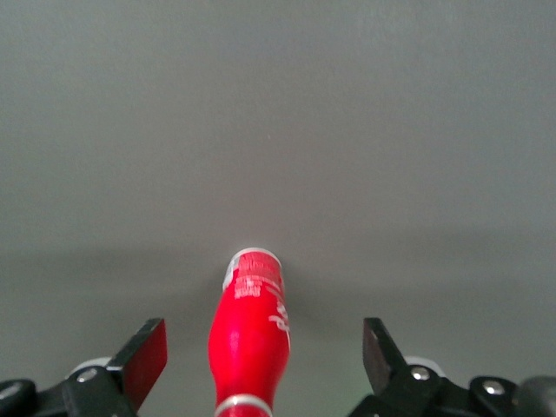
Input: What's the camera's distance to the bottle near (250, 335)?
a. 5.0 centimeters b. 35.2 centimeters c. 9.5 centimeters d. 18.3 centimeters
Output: d. 18.3 centimeters
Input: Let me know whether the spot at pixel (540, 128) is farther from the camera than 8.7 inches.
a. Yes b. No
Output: a. Yes
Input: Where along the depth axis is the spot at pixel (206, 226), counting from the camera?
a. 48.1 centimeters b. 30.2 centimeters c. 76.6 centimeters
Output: b. 30.2 centimeters
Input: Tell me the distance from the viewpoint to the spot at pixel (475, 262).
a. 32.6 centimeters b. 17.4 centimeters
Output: a. 32.6 centimeters
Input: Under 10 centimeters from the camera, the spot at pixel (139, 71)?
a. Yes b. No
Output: b. No
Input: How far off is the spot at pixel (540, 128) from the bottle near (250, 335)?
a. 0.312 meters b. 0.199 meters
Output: a. 0.312 meters
